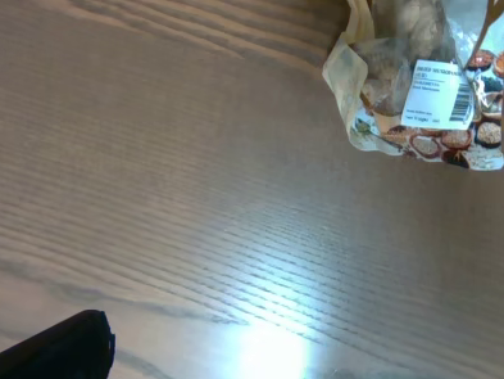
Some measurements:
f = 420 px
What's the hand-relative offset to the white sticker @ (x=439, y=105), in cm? right 8.0 cm, up 0.4 cm, forward 18.2 cm
